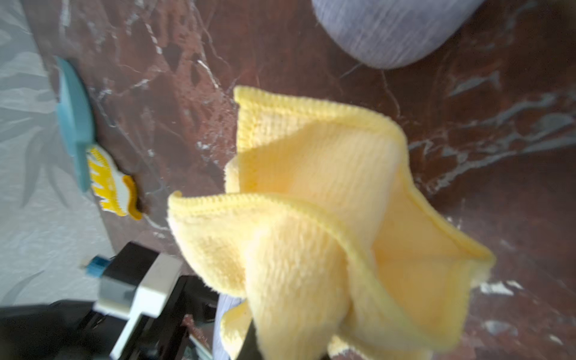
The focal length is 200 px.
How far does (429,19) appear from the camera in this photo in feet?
0.214

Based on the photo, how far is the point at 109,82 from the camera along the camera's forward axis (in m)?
0.269

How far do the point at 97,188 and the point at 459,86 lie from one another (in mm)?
587

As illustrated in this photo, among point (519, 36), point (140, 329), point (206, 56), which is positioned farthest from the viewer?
point (140, 329)

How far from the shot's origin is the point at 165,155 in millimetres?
243

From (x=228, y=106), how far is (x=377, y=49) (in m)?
0.119

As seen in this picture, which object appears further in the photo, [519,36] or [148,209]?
[148,209]

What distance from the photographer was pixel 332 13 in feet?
0.259

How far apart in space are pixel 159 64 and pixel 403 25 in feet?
0.703

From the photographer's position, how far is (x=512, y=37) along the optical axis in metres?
0.075

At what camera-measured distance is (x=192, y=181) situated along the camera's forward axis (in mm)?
228

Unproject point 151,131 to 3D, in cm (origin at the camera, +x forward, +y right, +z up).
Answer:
(24.5, -15.8, 5.5)

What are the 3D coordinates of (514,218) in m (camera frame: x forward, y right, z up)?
(0.089, 0.103, -0.016)

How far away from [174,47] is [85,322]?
0.258m

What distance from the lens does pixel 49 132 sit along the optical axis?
47.3 centimetres

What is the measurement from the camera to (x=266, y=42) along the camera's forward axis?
0.423 ft

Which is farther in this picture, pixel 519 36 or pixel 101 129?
pixel 101 129

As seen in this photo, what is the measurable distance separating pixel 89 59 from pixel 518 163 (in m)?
0.446

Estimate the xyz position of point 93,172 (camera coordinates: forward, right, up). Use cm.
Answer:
(41.2, -38.6, 1.5)

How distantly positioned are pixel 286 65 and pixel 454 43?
82mm

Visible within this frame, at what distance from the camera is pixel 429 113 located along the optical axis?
95 millimetres

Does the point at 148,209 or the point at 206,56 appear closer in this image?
the point at 206,56

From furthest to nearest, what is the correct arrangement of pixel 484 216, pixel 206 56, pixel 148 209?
pixel 148 209, pixel 206 56, pixel 484 216
